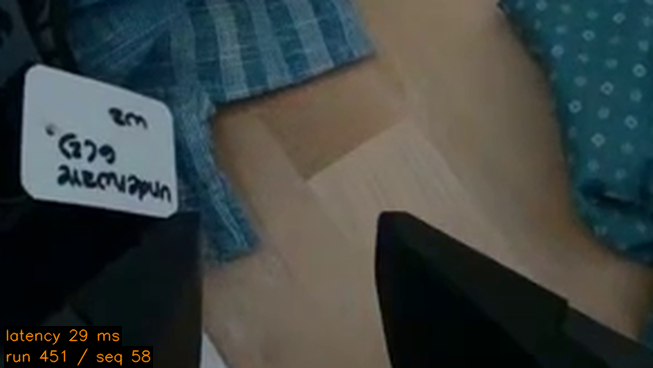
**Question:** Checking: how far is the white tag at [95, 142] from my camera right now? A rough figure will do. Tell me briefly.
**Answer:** The white tag at [95, 142] sits 19 centimeters from the camera.

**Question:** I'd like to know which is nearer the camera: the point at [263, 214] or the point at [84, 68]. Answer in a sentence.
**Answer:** Between the point at [263, 214] and the point at [84, 68], the one that comes first in depth is the point at [84, 68].

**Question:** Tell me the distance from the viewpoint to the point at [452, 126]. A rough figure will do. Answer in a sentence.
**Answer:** Measured from the camera, the point at [452, 126] is 26 centimeters away.

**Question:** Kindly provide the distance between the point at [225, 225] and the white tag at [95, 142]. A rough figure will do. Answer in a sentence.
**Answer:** The Euclidean distance from the point at [225, 225] to the white tag at [95, 142] measures 6 centimeters.

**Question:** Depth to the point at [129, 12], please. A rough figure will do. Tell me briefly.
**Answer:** The depth of the point at [129, 12] is 22 centimeters.

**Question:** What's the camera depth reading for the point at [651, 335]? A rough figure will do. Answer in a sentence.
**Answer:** In this image, the depth of the point at [651, 335] is roughly 23 centimeters.

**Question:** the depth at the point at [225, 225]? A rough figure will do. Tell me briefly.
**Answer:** The point at [225, 225] sits 23 centimeters from the camera.

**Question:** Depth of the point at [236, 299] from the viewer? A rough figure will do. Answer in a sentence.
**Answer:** The distance between the camera and the point at [236, 299] comes out to 24 centimeters.

